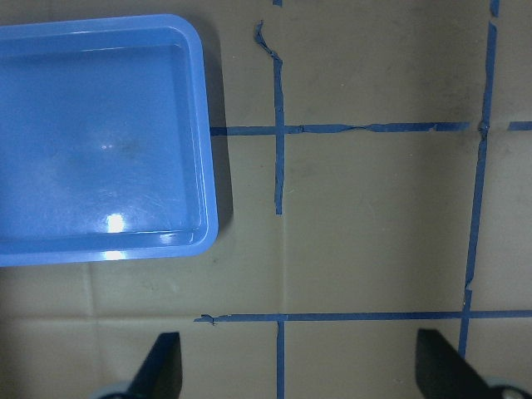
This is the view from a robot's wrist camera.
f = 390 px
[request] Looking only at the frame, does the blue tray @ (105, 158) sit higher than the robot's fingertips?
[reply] Yes
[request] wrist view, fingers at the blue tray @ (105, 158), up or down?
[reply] Up
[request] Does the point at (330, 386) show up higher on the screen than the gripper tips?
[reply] No
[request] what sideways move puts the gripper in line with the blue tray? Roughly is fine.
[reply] Left 0.21 metres
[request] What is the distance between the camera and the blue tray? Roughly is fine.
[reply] 0.46 metres
